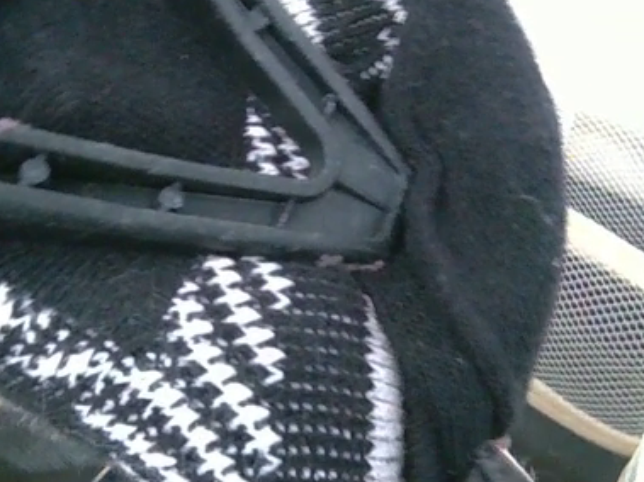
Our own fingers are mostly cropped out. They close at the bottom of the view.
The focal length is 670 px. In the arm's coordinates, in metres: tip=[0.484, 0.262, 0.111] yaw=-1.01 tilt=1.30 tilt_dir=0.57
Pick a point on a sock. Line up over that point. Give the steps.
Sock: at (242, 384)
Spot straight below the gripper: (309, 466)
Offset right in the picture: about -0.006 m
Offset up in the picture: about -0.007 m, after correcting for the viewing angle (in raw pixels, the point is above the landing spot)
Picture right, in the arm's axes = (cos(yaw), sin(yaw)) = (cos(-1.01), sin(-1.01)) = (0.532, -0.847)
Picture up, in the arm's axes = (-sin(yaw), cos(yaw)) = (0.847, 0.532)
Move = offset right * picture right + offset up * picture up = -0.006 * (0.532, -0.847) + (-0.007) * (0.847, 0.532) = (-0.009, 0.001) m
New position = tip + move = (0.484, 0.262) + (-0.009, 0.001) = (0.475, 0.263) m
Length of the move = sqrt((-0.009)^2 + 0.001^2) = 0.009 m
Already lined up (within 0.02 m)? 0.009 < 0.02, so yes
